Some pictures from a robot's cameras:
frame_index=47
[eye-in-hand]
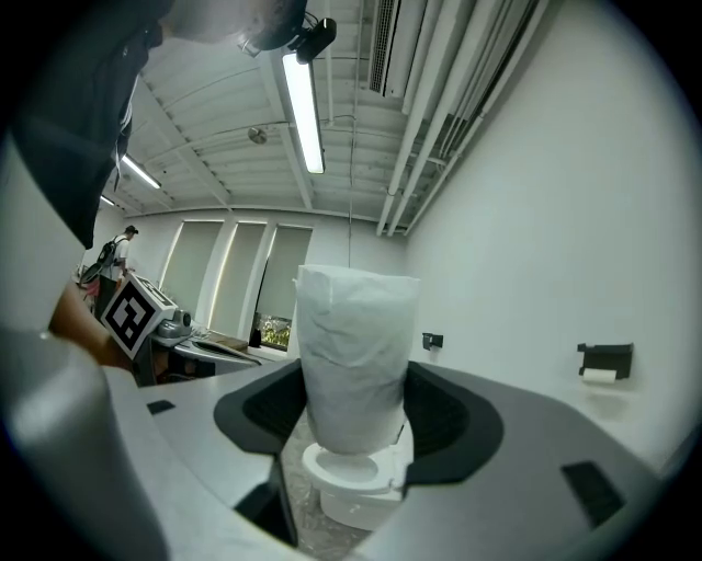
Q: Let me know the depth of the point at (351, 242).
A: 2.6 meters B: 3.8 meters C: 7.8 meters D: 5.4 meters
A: A
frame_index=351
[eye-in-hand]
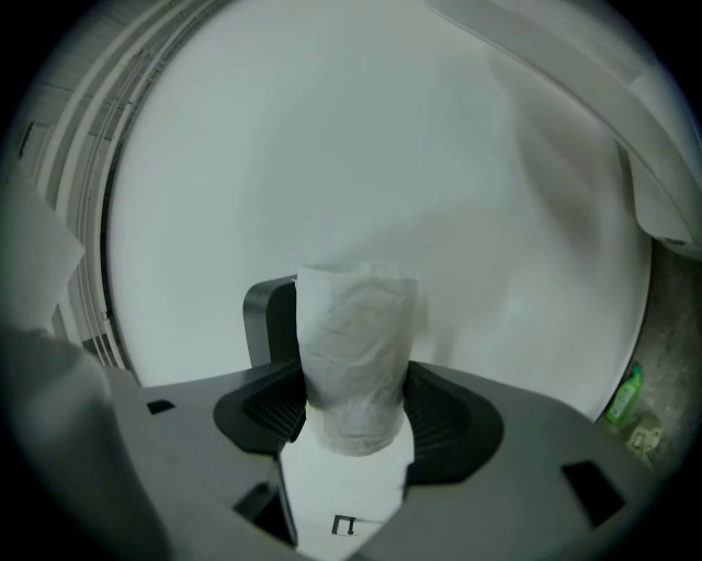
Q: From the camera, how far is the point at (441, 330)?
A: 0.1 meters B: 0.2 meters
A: B
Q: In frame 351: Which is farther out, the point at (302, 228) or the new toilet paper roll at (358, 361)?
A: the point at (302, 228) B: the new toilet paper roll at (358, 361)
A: A
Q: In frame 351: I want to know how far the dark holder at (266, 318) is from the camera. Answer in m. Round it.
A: 0.1 meters
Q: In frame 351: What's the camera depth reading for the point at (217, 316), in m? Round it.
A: 0.2 meters
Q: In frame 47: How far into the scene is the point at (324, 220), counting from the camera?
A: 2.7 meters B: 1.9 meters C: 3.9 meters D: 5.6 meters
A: A
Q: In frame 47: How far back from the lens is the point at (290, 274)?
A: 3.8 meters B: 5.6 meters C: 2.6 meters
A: C
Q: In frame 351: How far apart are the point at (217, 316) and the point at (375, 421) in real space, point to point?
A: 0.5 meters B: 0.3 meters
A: B
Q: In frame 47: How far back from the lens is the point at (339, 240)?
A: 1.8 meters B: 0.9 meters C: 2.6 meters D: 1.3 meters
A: C
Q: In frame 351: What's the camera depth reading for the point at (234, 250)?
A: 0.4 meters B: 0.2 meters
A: B
